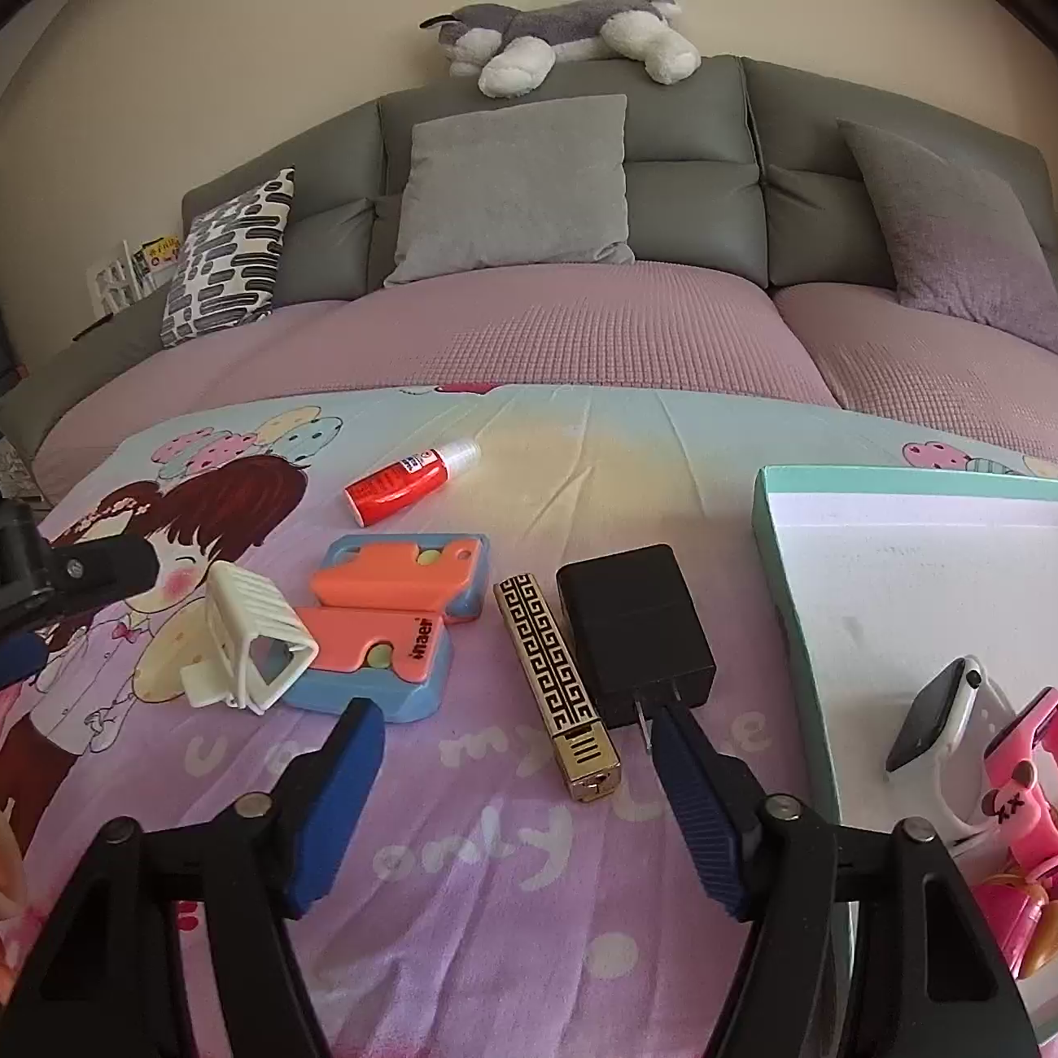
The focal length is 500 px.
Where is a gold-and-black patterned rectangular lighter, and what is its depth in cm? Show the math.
Location: (557, 685)
Endpoints: (533, 695), (580, 678)
Apparent size = √((580 − 533)² + (695 − 678)²) = 50 px
Real size ≈ 1.5 cm
Distance from the camera = focal length × real size ÷ apparent size = 500 × 1.5 ÷ 50 = 15.0 cm
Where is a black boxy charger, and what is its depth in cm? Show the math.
Location: (633, 631)
Endpoints: (574, 651), (698, 618)
Apparent size = √((698 − 574)² + (651 − 618)²) = 128 px
Real size ≈ 4.0 cm
Distance from the camera = focal length × real size ÷ apparent size = 500 × 4.0 ÷ 128 = 15.6 cm
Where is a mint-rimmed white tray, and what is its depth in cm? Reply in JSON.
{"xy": [911, 480], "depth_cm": 17.2}
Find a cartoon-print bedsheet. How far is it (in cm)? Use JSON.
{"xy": [504, 911], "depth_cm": 11.7}
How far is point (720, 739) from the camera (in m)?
0.142
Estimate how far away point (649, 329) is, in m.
0.411
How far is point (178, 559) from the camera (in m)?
0.249
